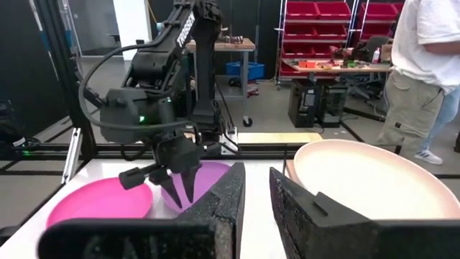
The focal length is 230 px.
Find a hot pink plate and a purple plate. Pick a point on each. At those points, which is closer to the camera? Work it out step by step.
Hot pink plate: at (101, 201), depth ≈ 51.5 cm
Purple plate: at (213, 169), depth ≈ 62.3 cm
Comparison: 51.5 < 62.3
Answer: hot pink plate
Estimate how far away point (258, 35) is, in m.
4.036
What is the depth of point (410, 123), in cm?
128.5
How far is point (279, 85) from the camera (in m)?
4.392
